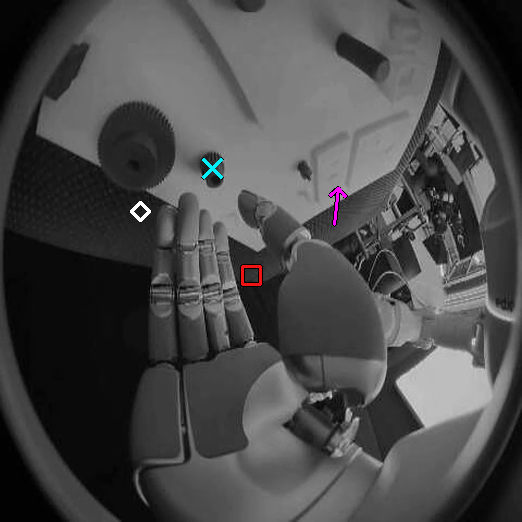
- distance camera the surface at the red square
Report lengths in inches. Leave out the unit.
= 21.9
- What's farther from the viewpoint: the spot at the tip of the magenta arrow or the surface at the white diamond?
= spot at the tip of the magenta arrow
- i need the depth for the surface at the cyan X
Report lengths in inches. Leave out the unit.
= 4.3
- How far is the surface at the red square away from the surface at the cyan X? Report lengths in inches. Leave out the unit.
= 18.1
